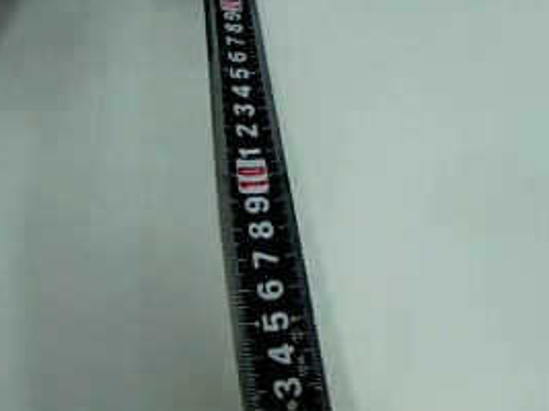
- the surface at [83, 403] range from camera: 13 centimetres
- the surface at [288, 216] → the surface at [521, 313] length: 9 centimetres
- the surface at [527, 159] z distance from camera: 15 centimetres
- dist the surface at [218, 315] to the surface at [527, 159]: 13 centimetres
